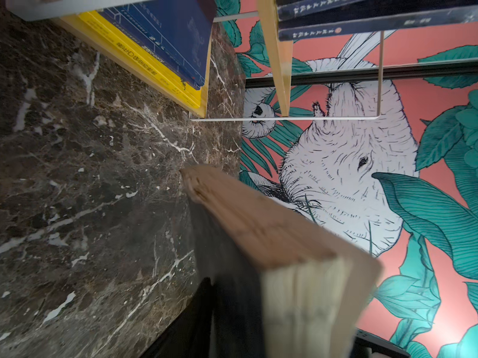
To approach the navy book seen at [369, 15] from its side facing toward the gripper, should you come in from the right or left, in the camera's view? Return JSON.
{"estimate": "left"}
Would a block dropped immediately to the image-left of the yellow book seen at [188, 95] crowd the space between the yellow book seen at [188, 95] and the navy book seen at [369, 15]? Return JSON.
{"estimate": "no"}
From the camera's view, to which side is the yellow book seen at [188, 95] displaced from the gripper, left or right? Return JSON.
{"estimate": "left"}
